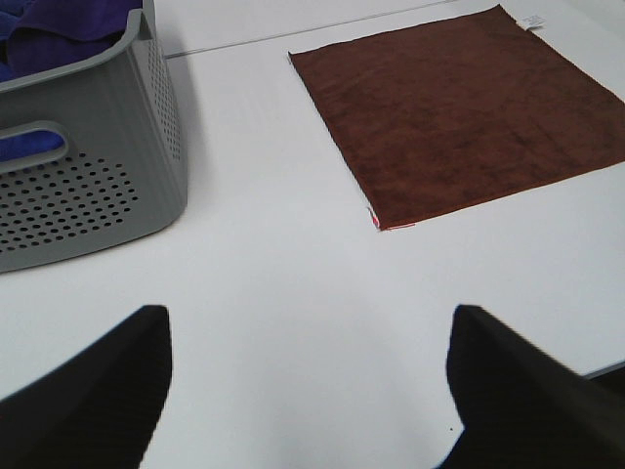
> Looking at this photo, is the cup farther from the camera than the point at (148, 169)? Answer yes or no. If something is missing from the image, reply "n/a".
n/a
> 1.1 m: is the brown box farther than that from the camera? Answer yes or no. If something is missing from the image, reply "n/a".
n/a
> Where in the image can you see the purple cloth? If something is missing from the image, reply "n/a".
(59, 23)
> Of the point at (366, 49) and the point at (109, 369), which sits deeper in the scene?
the point at (366, 49)
